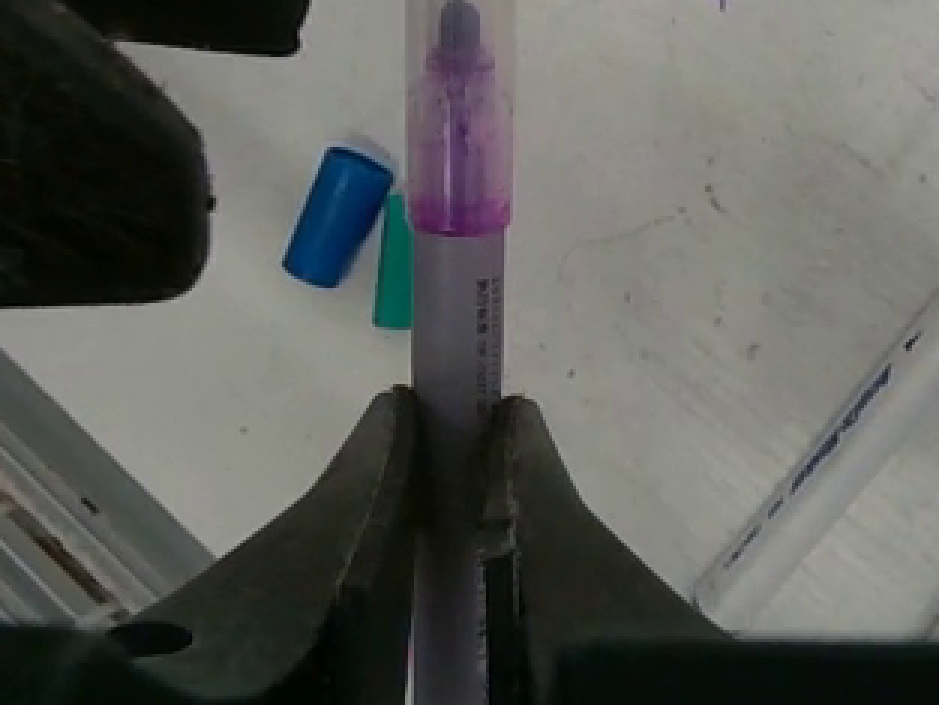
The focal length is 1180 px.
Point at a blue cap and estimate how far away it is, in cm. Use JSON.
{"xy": [346, 190], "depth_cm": 27.1}
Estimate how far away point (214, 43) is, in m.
0.133
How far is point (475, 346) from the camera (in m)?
0.136
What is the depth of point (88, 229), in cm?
8.1
